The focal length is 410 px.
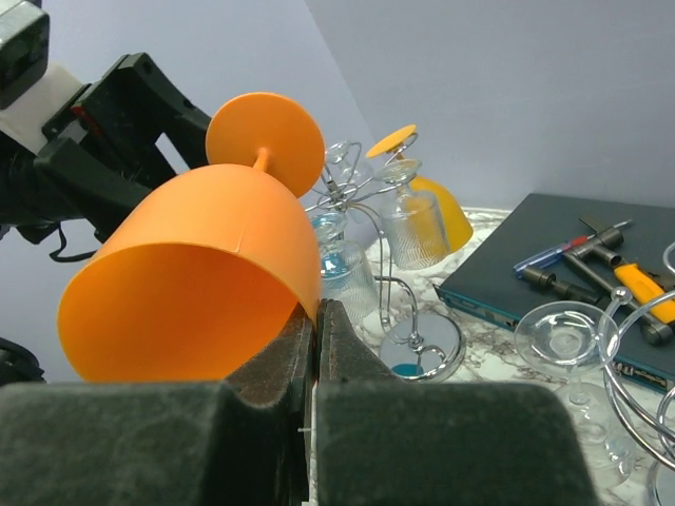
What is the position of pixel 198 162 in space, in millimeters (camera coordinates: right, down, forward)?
(-100, -66, 290)

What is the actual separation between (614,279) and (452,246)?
9.48 inches

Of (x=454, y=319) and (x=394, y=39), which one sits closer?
(x=454, y=319)

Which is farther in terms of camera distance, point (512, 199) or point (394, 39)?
point (512, 199)

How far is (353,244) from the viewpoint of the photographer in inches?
17.60

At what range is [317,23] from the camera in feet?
3.007

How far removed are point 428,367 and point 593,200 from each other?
0.414m

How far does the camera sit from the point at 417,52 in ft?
2.593

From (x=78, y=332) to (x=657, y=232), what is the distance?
2.379 ft

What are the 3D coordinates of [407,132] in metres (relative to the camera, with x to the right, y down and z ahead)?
(0.084, -0.156, 0.521)

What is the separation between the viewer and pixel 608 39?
1.838 ft

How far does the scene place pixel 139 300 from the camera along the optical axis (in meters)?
0.153

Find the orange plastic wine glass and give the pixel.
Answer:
(200,264)

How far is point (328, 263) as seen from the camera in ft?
1.474

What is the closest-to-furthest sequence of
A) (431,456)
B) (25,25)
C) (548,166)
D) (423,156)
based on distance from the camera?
1. (431,456)
2. (25,25)
3. (548,166)
4. (423,156)

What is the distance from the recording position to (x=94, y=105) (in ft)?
0.776

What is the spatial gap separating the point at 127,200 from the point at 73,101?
7.3 cm

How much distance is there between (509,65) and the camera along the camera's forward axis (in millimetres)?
682
